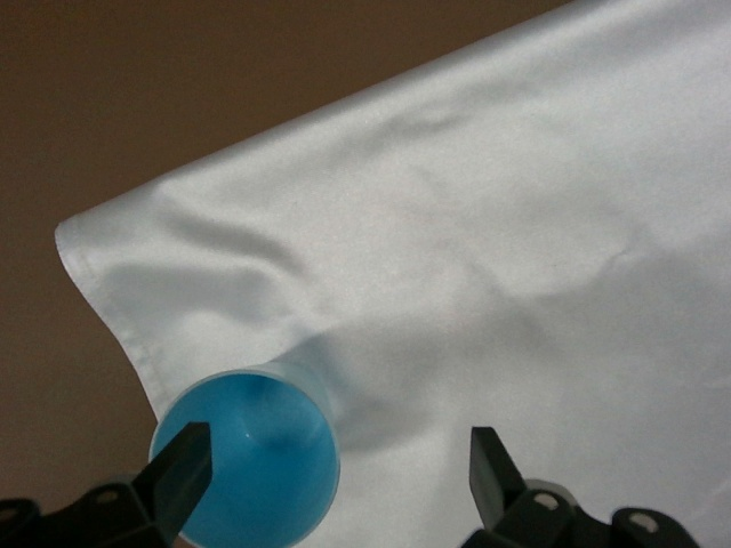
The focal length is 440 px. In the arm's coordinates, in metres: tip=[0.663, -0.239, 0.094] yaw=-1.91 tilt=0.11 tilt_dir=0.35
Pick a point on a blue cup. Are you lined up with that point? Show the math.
Blue cup: at (270, 493)
Spot straight below the gripper: (362, 385)
Offset right in the picture: about -0.043 m
Offset up in the picture: about -0.043 m
Picture right, in the arm's axes = (cos(yaw), sin(yaw)) = (cos(-1.91), sin(-1.91)) = (-0.333, -0.943)
Picture up, in the arm's axes = (-sin(yaw), cos(yaw)) = (0.943, -0.333)
Move = offset right * picture right + offset up * picture up = -0.043 * (-0.333, -0.943) + (-0.043) * (0.943, -0.333) = (-0.026, 0.055) m
Target = tip + move = (0.663, -0.239) + (-0.026, 0.055) = (0.637, -0.184) m
Length of the move = sqrt((-0.026)^2 + 0.055^2) = 0.061 m
Lined up (within 0.02 m)? 0.061 >= 0.02, so no
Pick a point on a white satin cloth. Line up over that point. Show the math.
White satin cloth: at (486, 240)
Spot straight below the gripper: (362, 385)
Offset right in the picture: about 0.071 m
Offset up in the picture: about 0.081 m
Picture right, in the arm's axes = (cos(yaw), sin(yaw)) = (cos(-1.91), sin(-1.91)) = (-0.333, -0.943)
Picture up, in the arm's axes = (-sin(yaw), cos(yaw)) = (0.943, -0.333)
Move = offset right * picture right + offset up * picture up = 0.071 * (-0.333, -0.943) + 0.081 * (0.943, -0.333) = (0.053, -0.094) m
Target = tip + move = (0.663, -0.239) + (0.053, -0.094) = (0.716, -0.333) m
Length of the move = sqrt(0.053^2 + (-0.094)^2) = 0.108 m
Lined up already (within 0.02 m)? 0.108 >= 0.02, so no
